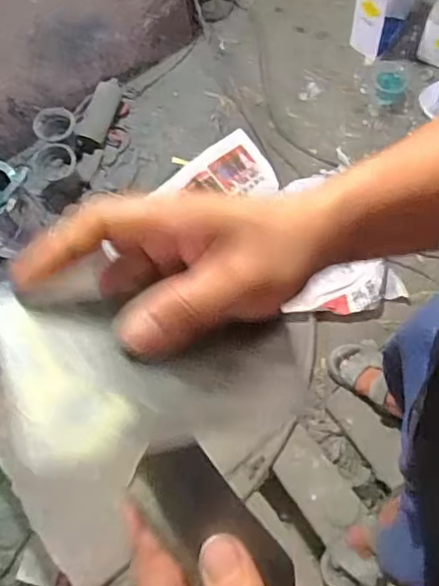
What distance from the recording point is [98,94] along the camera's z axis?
1.564 m

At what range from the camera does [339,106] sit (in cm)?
159.3

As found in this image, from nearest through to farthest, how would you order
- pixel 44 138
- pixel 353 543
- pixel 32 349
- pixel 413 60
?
pixel 32 349, pixel 353 543, pixel 44 138, pixel 413 60

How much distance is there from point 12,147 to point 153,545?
1.460 metres

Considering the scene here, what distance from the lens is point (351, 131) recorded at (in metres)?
1.559

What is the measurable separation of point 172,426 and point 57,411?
4.7cm

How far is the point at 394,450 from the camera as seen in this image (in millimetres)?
1323

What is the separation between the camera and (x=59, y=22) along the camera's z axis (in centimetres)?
131.2

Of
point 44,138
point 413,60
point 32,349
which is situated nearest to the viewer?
point 32,349

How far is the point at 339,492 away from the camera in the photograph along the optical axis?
1.333 metres

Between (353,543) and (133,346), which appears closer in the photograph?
(133,346)

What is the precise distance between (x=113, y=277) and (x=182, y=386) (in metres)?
0.060

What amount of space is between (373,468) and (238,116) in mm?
964

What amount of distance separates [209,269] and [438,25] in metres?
1.472

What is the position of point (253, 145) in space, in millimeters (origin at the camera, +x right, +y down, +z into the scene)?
(89, -391, 1515)

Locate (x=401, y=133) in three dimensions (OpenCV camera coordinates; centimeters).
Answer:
(51.6, -45.4, 158.3)

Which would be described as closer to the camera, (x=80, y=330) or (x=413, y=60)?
(x=80, y=330)

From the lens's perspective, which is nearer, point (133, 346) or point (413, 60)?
point (133, 346)

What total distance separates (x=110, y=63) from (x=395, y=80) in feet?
2.512

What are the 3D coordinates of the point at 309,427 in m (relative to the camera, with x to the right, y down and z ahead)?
(0.204, 0.293, 1.350)

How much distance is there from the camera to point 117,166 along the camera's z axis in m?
1.555

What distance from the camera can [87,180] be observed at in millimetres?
1531

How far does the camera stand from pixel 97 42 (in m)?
1.431
